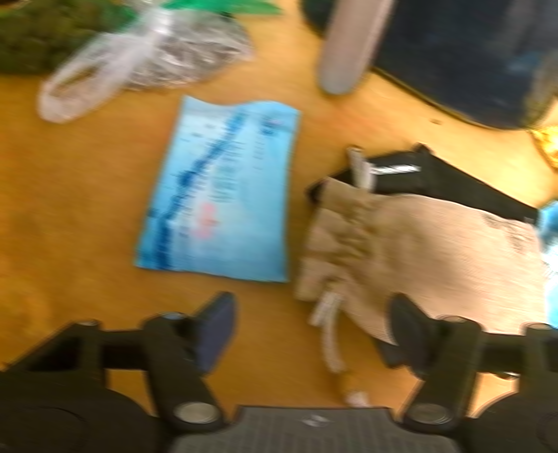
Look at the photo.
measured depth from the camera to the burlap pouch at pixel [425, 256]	174 mm
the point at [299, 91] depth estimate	274 mm
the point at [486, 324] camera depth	157 mm
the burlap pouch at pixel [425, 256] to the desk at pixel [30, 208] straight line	223 mm
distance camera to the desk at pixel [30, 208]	207 mm
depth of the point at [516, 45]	201 mm
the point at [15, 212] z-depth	205 mm
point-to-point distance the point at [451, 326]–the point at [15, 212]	237 mm
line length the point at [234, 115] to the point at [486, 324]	182 mm
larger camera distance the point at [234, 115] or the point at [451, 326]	The point at [234, 115]
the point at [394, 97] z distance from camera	279 mm
